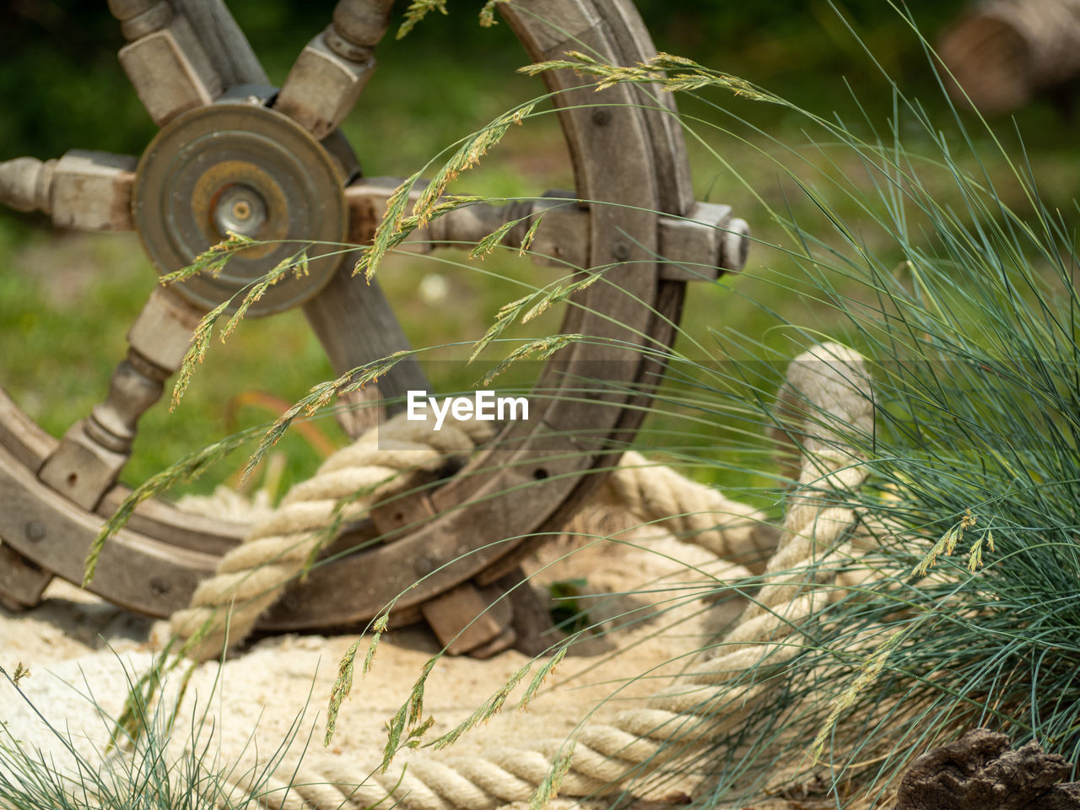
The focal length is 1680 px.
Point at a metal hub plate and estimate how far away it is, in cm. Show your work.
Pixel: (242, 200)
Edges: (145, 153), (342, 256)
Apparent span = √((342 − 145)² + (256 − 153)²) = 222 px
True span ≈ 14.7 cm
Depth = focal length × true span / apparent span = 1680 × 14.7 / 222 = 111.2 cm
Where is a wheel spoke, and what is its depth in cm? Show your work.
Pixel: (556, 229)
Edges: (349, 209), (747, 245)
Apparent span = √((747 − 349)² + (245 − 209)²) = 400 px
True span ≈ 25.7 cm
Depth = focal length × true span / apparent span = 1680 × 25.7 / 400 = 107.9 cm
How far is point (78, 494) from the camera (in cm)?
114.9
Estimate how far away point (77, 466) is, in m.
1.149
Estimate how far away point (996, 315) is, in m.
0.938
